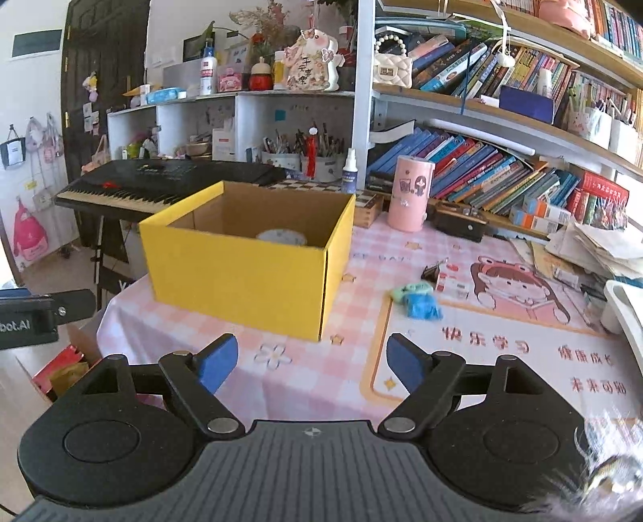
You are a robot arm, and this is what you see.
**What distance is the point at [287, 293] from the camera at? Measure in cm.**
31.3cm from the camera.

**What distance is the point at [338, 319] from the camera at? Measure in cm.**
37.7cm from the camera.

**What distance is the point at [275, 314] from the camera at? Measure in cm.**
33.2cm from the camera.

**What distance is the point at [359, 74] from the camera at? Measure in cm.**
62.2cm from the camera.

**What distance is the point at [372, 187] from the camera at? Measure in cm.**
78.0cm from the camera.

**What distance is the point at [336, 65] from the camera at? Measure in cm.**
65.0cm from the camera.

